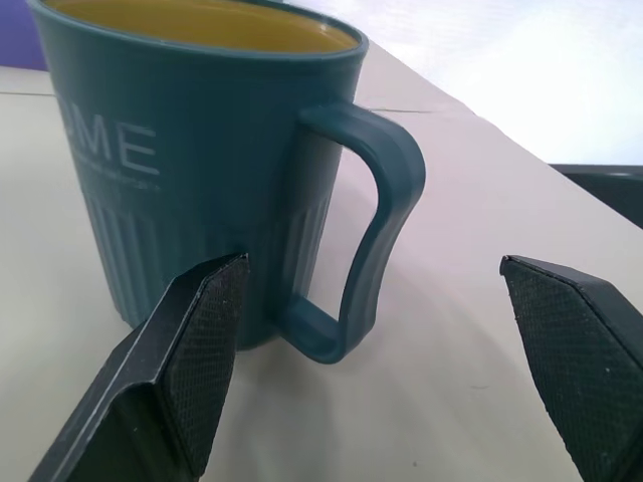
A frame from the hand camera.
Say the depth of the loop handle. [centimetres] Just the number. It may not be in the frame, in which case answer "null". 8.6
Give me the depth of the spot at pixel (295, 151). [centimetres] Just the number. 8.9
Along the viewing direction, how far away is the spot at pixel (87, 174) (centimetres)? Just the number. 9.7
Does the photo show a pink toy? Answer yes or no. No.
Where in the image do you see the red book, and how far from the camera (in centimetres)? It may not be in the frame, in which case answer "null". null
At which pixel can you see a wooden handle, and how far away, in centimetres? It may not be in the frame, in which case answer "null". null
